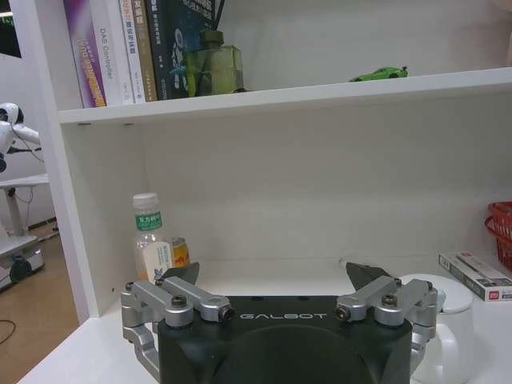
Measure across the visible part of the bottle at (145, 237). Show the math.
Actual size: about 4.7 cm
Opposite edges: (135, 238), (164, 236)
Size in the image = sqrt((164 - 135)^2 + (238 - 236)^2) = 29 px
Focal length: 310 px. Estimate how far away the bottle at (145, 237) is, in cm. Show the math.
Depth = focal length * actual size / size in the image = 310 * 4.7 / 29 = 50.2 cm
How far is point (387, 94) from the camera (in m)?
0.425
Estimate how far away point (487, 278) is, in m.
0.523
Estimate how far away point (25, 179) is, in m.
3.281
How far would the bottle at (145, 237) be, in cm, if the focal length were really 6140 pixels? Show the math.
Depth = focal length * actual size / size in the image = 6140 * 4.7 / 29 = 995.1 cm
